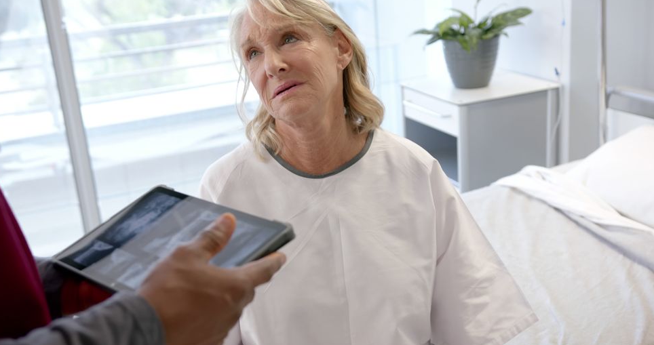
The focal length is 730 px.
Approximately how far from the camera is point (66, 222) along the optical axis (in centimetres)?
333

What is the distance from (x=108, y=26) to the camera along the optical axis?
122 inches

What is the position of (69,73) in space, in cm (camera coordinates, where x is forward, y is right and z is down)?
(309, -110, -42)

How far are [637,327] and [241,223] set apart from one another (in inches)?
47.0

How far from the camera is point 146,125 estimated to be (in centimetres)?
332

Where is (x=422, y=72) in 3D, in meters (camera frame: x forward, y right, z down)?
(3.80, 0.50, -0.52)

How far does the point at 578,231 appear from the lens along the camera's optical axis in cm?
207

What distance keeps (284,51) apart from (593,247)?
114 cm

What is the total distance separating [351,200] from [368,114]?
0.60 feet

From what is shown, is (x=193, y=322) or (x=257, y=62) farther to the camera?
(x=257, y=62)

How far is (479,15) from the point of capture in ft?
11.1

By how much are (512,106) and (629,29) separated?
52 centimetres

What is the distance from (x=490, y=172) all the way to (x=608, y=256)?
3.64ft

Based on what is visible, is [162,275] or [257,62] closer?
[162,275]

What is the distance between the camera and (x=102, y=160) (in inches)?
130

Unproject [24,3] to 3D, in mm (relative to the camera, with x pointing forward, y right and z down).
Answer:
(2969, -1239, -693)

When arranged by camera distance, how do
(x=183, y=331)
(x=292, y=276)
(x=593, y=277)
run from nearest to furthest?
(x=183, y=331)
(x=292, y=276)
(x=593, y=277)

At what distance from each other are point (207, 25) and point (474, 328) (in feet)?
7.70

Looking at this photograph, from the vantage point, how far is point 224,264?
2.33ft

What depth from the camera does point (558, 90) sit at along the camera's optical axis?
2986 mm

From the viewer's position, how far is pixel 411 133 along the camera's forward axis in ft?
11.0

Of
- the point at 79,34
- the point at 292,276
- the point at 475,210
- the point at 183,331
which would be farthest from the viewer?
the point at 79,34

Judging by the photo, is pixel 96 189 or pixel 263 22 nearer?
pixel 263 22
